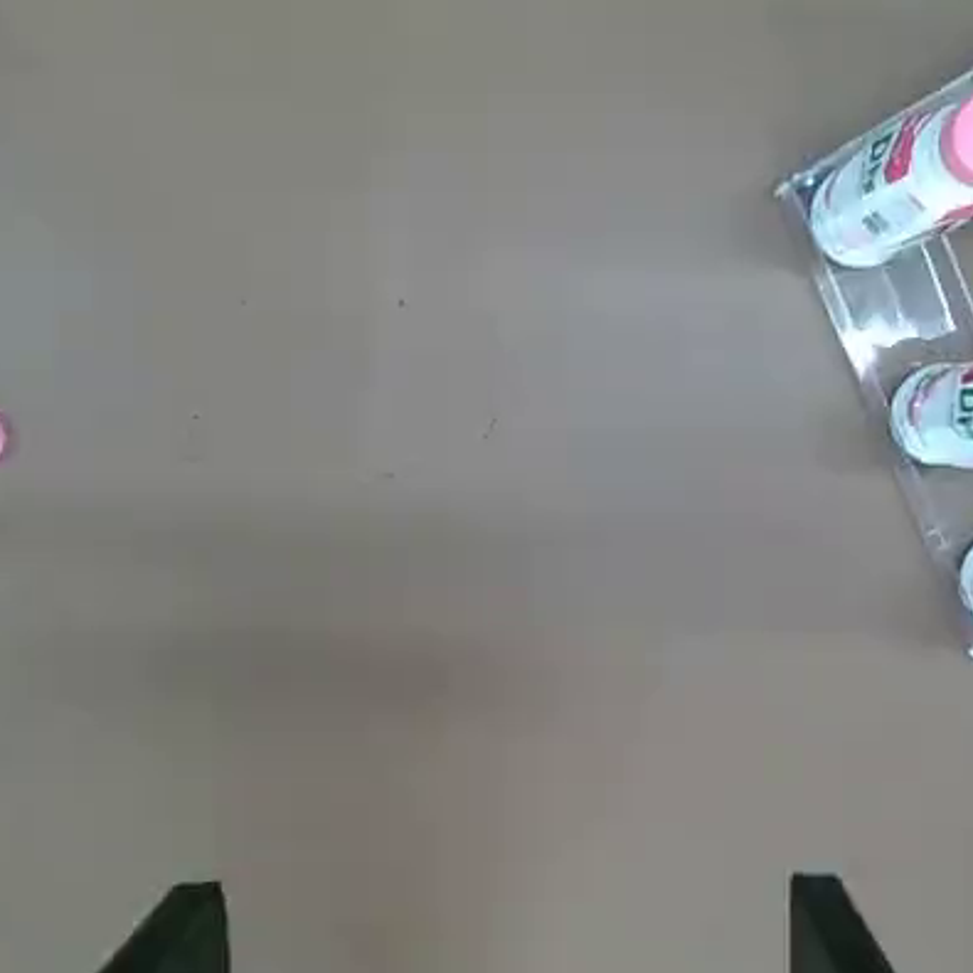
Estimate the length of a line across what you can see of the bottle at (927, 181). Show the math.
Real span ≈ 5.9 cm
Endpoints: (896, 121), (950, 226)
Span in the image = √((950 - 896)² + (226 - 121)²) = 118 px
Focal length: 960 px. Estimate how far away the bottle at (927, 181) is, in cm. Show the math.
Distance from the camera = focal length × real span / span in the image = 960 × 5.9 / 118 = 48.0 cm
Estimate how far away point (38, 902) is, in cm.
67.0
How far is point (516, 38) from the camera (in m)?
0.593
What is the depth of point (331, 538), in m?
0.637
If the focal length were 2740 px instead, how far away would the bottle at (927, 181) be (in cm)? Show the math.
Distance from the camera = focal length × real span / span in the image = 2740 × 5.9 / 118 = 137.0 cm
